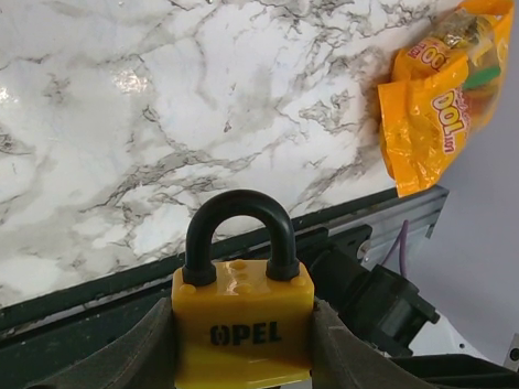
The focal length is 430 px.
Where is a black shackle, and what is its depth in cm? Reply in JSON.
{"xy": [233, 203], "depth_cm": 12.5}
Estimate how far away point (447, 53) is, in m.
0.41
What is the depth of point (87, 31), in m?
0.24
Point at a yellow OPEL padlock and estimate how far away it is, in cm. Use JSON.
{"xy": [242, 312], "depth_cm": 12.8}
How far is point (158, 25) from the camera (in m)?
0.26
